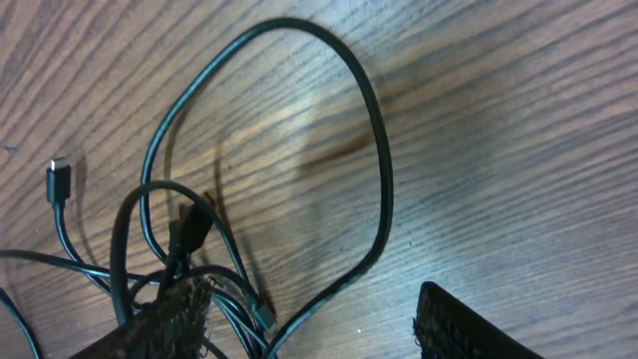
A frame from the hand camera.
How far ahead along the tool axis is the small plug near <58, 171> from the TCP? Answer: 11.0 cm
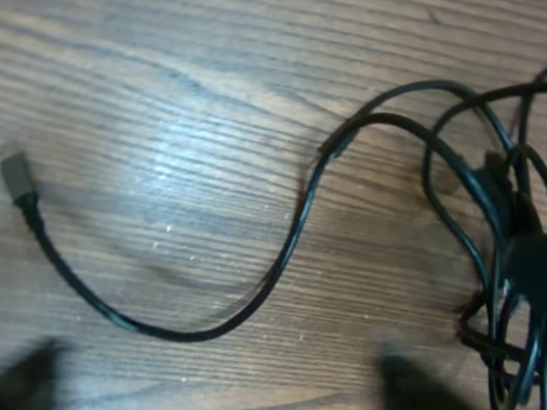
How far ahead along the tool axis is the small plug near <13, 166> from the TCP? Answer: 12.1 cm
